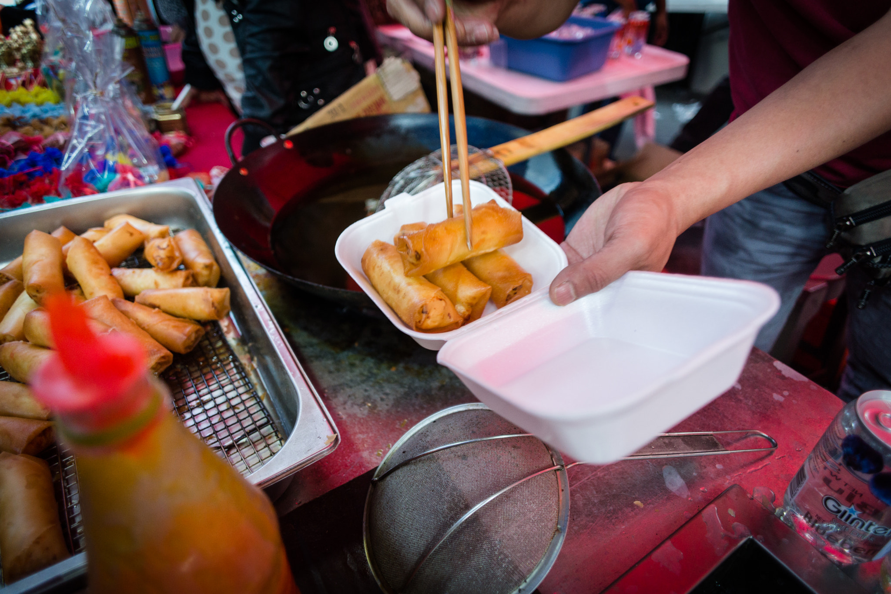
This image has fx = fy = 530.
the fried spring roll at (454, 239) - width:
3.5 cm
estimated 3D distance, the perforated metal scoop at (512, 150) to the pile of fried spring rolls at (449, 268):
25.3 cm
distance camera to the perforated metal scoop at (512, 150):
62.6 cm
